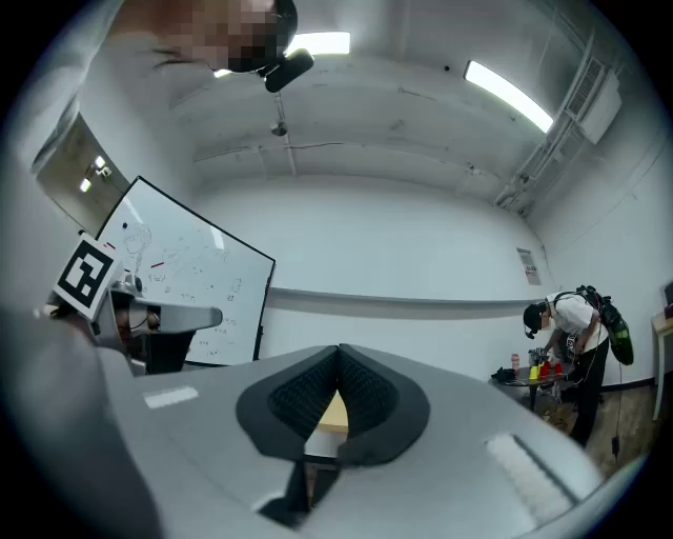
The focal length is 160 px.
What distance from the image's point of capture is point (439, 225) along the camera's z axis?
1.564 meters

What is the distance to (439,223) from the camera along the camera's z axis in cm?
157.9

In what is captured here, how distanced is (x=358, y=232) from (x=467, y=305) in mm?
1358

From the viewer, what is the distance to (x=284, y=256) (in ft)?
4.548

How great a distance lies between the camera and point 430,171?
5.545 ft

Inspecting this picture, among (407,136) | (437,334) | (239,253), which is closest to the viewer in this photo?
(239,253)

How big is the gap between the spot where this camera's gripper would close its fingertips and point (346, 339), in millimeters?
1252

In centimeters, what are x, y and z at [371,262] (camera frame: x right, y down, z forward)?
(29.0, -3.1, 136.2)

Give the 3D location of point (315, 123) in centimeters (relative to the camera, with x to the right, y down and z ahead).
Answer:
(-26.8, -169.5, 150.0)

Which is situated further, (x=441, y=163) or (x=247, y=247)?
(x=441, y=163)

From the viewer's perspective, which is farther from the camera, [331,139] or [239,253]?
[331,139]

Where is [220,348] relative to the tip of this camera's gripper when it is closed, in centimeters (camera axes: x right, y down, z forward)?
(-74.8, 47.6, 70.0)

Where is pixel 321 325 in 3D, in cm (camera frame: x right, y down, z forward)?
(-14.5, 50.2, 127.9)

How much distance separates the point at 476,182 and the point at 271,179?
2844 mm

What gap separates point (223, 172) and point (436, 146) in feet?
9.810

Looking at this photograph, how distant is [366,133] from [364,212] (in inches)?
40.43

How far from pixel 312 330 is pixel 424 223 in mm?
1550

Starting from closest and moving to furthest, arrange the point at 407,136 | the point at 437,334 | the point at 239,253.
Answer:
the point at 239,253
the point at 437,334
the point at 407,136

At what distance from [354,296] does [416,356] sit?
74.7 centimetres

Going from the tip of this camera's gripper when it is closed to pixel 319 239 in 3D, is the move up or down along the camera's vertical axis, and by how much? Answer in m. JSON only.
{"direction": "up", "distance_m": 0.304}

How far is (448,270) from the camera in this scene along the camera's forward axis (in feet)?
4.363

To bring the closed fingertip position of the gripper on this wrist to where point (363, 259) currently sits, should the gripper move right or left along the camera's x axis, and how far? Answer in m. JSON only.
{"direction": "right", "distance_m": 0.225}

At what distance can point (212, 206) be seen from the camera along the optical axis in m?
1.728

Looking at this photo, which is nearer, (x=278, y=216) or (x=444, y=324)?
(x=444, y=324)

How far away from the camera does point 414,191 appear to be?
1.812m

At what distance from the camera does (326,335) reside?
4.087 feet

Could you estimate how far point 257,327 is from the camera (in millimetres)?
1067
